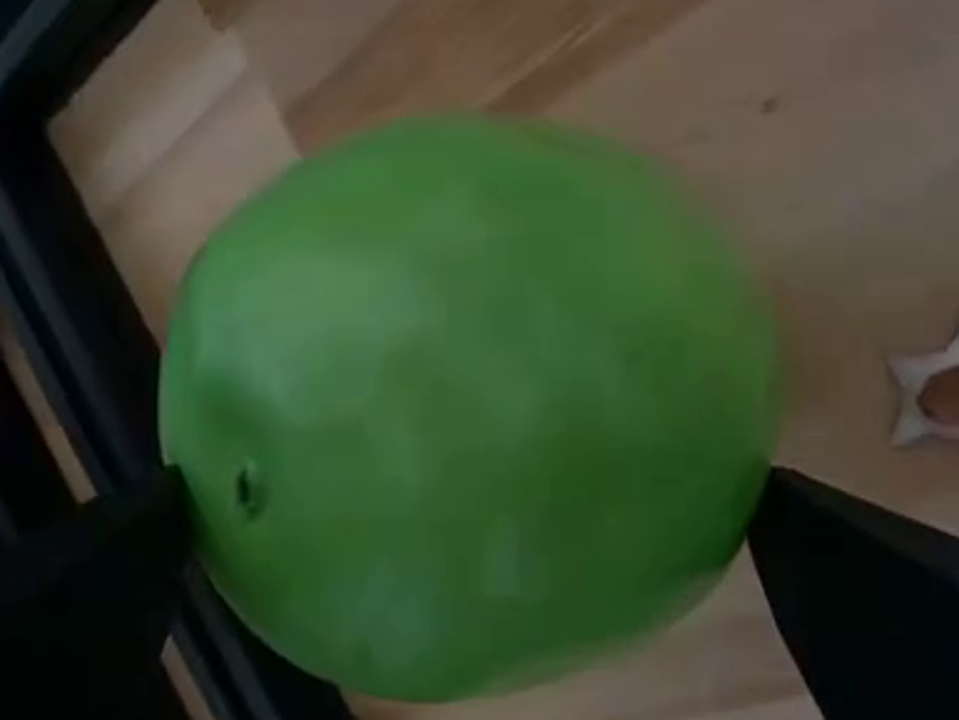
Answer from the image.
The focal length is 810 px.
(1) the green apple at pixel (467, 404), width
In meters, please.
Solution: ~0.074 m.
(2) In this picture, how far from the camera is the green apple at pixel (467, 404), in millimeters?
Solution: ~86 mm.
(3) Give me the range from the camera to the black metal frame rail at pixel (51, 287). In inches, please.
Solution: ~7.5 in.
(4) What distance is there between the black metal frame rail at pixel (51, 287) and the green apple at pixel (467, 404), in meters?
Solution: ~0.141 m.
